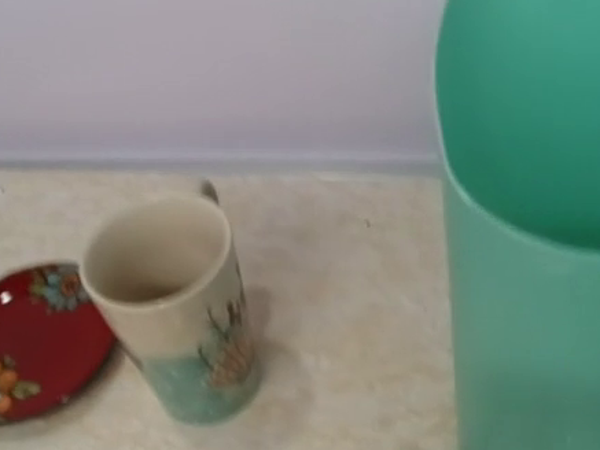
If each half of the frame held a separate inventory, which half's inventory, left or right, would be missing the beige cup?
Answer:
right
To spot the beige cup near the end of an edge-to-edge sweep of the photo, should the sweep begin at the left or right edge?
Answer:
right
